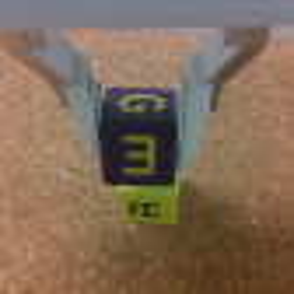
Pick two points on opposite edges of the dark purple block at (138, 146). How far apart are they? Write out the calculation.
Actual size ≈ 5.2 cm
Endpoints: (138, 89), (138, 183)
Size in the image = 183 − 89 = 94 px
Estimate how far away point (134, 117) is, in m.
0.19
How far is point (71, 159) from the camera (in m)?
0.27
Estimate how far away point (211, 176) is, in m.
0.25
